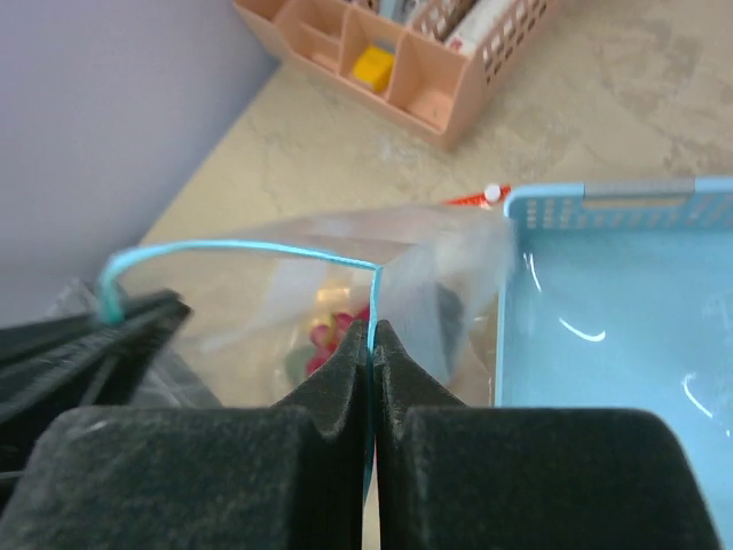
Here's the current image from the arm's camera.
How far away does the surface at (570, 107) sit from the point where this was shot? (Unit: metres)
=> Around 0.481m.
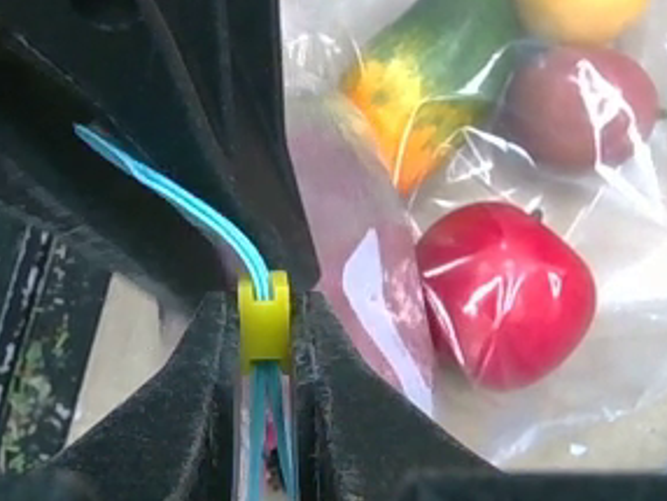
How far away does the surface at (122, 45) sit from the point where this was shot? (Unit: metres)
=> Around 0.116m.
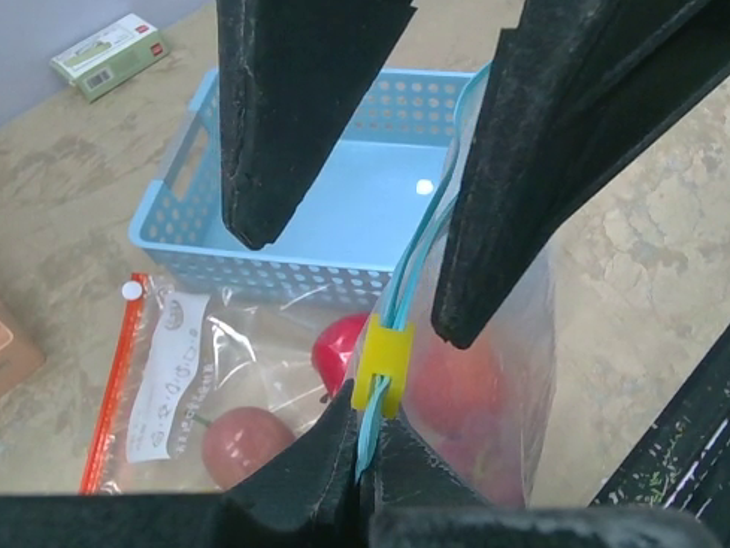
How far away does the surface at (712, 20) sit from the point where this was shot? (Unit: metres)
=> Around 0.100m.
